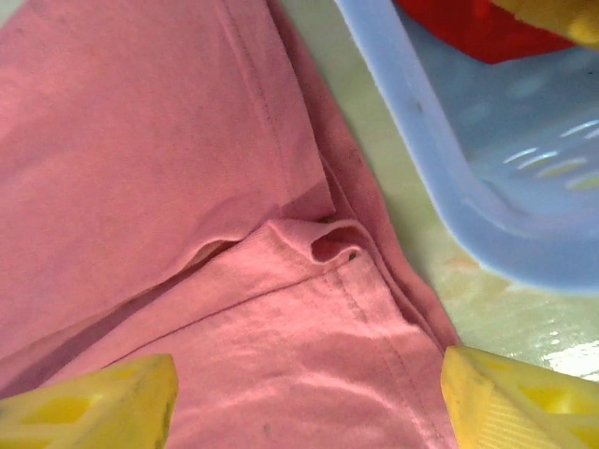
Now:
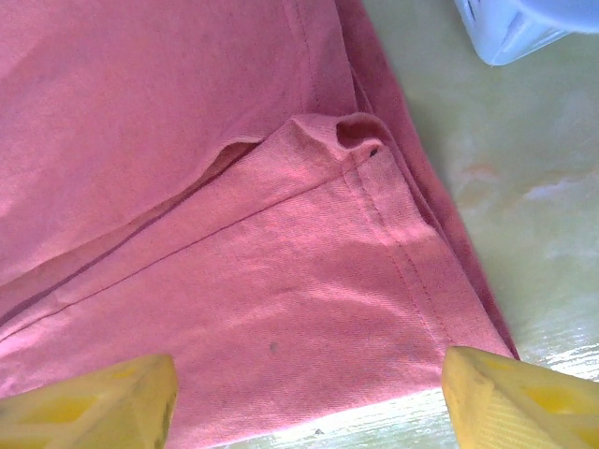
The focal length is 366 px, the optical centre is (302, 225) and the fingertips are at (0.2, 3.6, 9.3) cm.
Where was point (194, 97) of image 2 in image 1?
[170, 188]
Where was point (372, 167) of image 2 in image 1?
[352, 271]
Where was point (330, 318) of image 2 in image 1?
[321, 404]
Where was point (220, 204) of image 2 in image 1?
[203, 294]
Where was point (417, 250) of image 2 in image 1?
[402, 343]
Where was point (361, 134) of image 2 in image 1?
[338, 239]
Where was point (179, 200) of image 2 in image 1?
[162, 289]
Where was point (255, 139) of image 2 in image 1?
[233, 238]
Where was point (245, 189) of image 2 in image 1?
[227, 281]
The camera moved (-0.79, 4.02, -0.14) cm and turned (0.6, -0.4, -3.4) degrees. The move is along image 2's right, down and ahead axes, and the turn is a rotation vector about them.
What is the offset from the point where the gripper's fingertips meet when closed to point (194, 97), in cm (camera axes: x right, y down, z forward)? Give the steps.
In image 1: (170, 188)
Lens distortion: small
Without the rotation = (170, 188) rotated by (-0.6, 0.4, 3.4) degrees = (175, 184)
Parallax in y = 184 − 97 = 87 px
Pixels from centre = 184 − 225 = -41 px
Depth = (focal length × move down − pixels from centre × move ahead) ÷ parallax = (366 × 4.02 − (-41) × (-0.14)) ÷ 87 = (1471.32 − 5.74) ÷ 87 = 1465.58 ÷ 87 = 16.8 cm
Right of the camera = (x − centre x) × depth ÷ focal length = (194 − 302) × 16.8 ÷ 366 = -5.0 cm
Down from the camera = (y − centre y) × depth ÷ focal length = (97 − 225) × 16.8 ÷ 366 = -5.9 cm
From the fingertips = (right, down, depth) − fingertips = (-5.0, -5.9, 16.8) − (0.2, 3.6, 9.3) = (-5.2, -9.5, 7.5) cm
Between the fingers? no
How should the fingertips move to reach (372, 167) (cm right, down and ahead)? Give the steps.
In image 1: (352, 271)
Lens distortion: small
Without the rotation = (352, 271) rotated by (-0.6, 0.4, 3.4) degrees = (352, 278)
Parallax in y = 278 − 167 = 111 px
Pixels from centre = 278 − 225 = 53 px
Depth = (focal length × move down − pixels from centre × move ahead) ÷ parallax = (366 × 4.02 − 53 × (-0.14)) ÷ 111 = (1471.32 − (-7.42)) ÷ 111 = 1478.74 ÷ 111 = 13.3 cm
Right of the camera = (x − centre x) × depth ÷ focal length = (372 − 302) × 13.3 ÷ 366 = 2.5 cm
Down from the camera = (y − centre y) × depth ÷ focal length = (167 − 225) × 13.3 ÷ 366 = -2.1 cm
From the fingertips = (right, down, depth) − fingertips = (2.5, -2.1, 13.3) − (0.2, 3.6, 9.3) = (2.3, -5.7, 4.0) cm
Between the fingers? no
